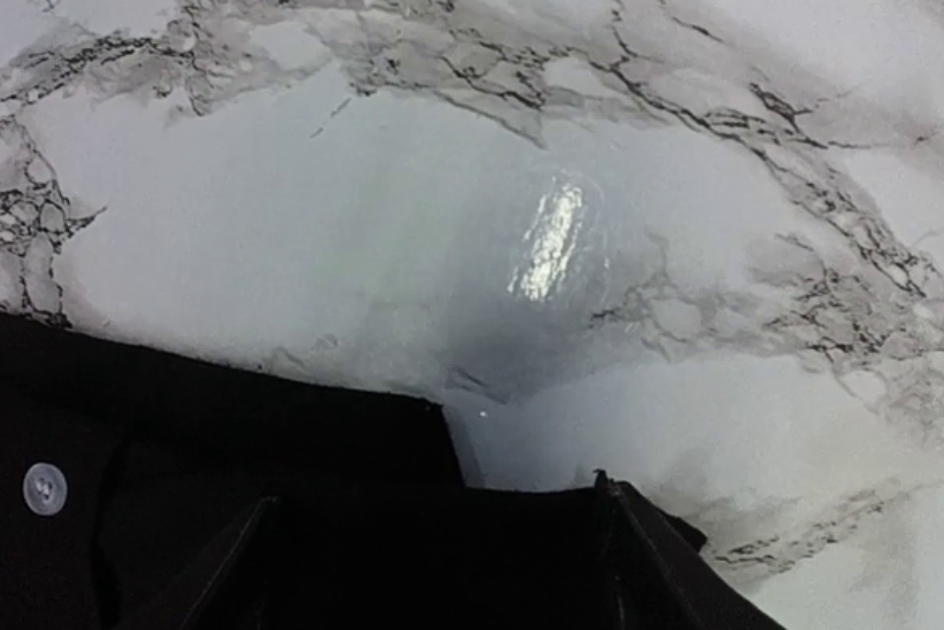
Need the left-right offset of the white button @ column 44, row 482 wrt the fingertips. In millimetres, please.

left by 87 mm

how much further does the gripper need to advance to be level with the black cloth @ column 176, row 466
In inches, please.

approx. 0.3 in

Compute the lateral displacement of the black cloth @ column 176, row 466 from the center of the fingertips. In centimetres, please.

left by 5.3 cm

